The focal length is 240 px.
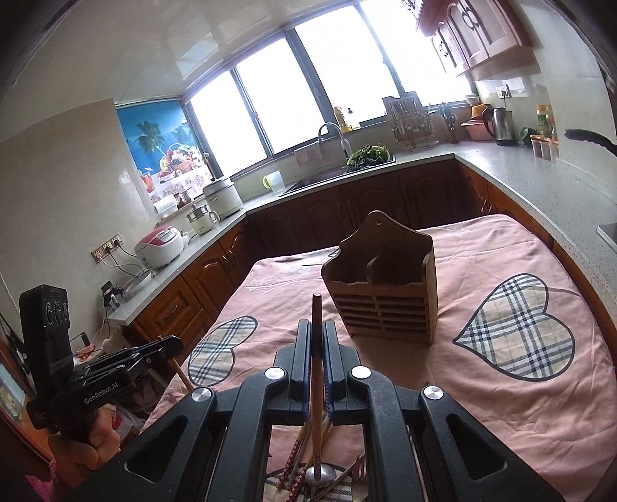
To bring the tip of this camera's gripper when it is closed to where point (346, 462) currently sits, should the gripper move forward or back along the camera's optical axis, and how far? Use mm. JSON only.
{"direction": "forward", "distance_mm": 76}

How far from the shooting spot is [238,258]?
1546 mm

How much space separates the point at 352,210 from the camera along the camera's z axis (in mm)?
1424

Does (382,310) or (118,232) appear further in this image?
(118,232)

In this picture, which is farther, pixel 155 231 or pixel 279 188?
pixel 279 188

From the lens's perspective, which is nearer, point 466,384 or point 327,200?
point 466,384

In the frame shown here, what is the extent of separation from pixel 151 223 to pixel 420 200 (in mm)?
1863

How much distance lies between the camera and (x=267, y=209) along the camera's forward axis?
1.591 meters

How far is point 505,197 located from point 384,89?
1.566m

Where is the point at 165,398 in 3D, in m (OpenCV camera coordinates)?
(-0.325, 0.291, 0.385)

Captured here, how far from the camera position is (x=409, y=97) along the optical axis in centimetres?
124.5

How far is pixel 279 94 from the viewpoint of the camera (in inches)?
69.59

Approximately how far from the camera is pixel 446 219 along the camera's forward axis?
1.249 m

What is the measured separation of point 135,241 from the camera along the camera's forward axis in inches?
52.39

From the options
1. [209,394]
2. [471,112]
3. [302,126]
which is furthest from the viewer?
[302,126]

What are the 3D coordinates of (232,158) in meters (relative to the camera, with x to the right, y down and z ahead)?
(-0.863, -1.141, 2.255)

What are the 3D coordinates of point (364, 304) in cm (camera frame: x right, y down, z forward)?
(7.2, 5.6, 32.8)

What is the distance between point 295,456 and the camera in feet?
0.755

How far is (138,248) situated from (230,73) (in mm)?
1903

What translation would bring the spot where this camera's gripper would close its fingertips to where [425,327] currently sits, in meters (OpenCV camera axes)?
(0.152, 0.049, 0.164)

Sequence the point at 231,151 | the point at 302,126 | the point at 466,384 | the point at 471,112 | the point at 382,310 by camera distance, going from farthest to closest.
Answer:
1. the point at 231,151
2. the point at 302,126
3. the point at 471,112
4. the point at 382,310
5. the point at 466,384

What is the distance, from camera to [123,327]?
33.69 inches

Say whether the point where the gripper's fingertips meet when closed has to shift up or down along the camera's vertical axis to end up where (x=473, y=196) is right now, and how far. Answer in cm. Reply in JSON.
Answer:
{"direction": "up", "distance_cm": 36.6}

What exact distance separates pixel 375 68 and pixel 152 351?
7.279ft

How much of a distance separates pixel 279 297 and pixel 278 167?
1700 millimetres

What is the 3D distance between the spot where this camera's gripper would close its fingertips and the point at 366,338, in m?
0.266

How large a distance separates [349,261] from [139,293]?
118.1cm
